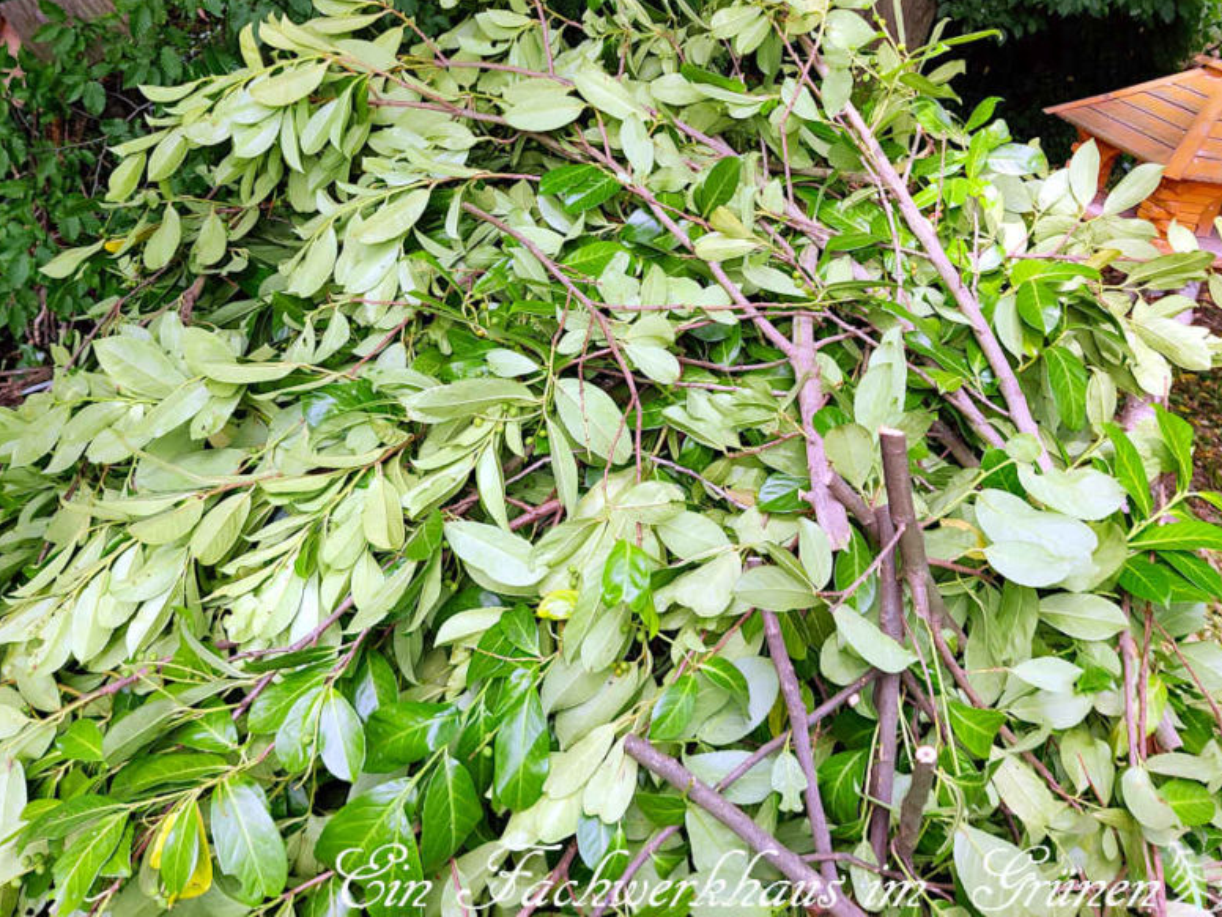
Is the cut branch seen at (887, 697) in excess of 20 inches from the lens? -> yes
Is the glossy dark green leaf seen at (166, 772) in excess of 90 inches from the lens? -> no
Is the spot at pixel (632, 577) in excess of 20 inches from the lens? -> yes
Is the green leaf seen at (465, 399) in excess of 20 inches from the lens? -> yes
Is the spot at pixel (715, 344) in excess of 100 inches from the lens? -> no
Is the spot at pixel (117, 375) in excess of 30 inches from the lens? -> yes
